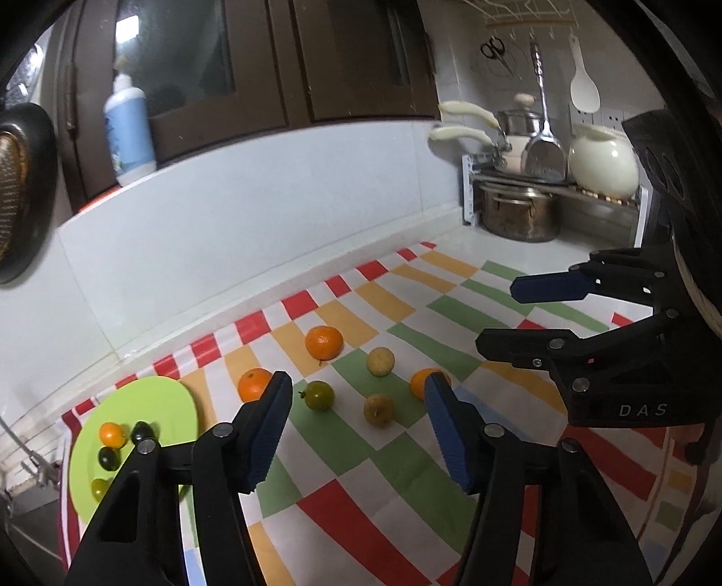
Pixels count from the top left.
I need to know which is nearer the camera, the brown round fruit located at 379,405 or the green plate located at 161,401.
the brown round fruit
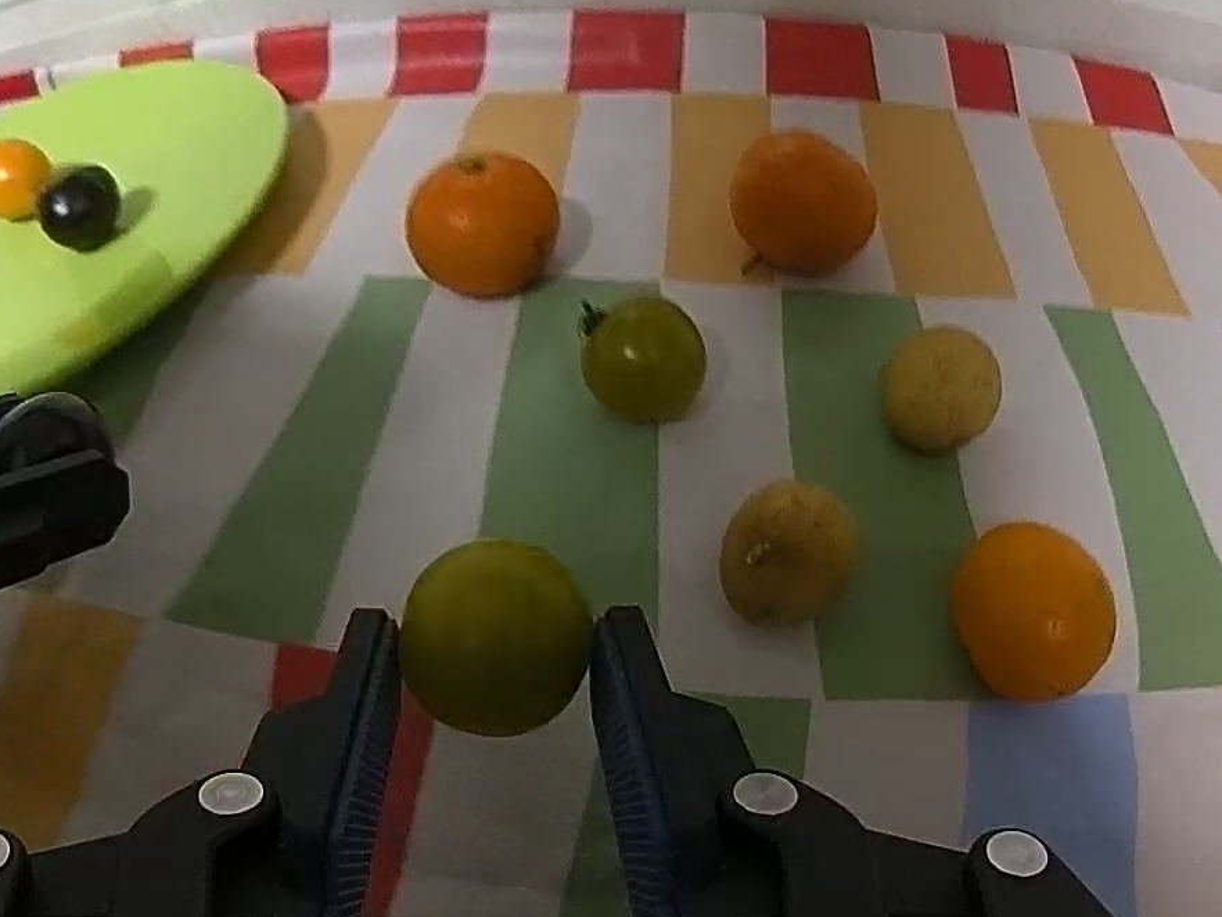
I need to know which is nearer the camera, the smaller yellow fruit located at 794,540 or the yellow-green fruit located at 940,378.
the smaller yellow fruit
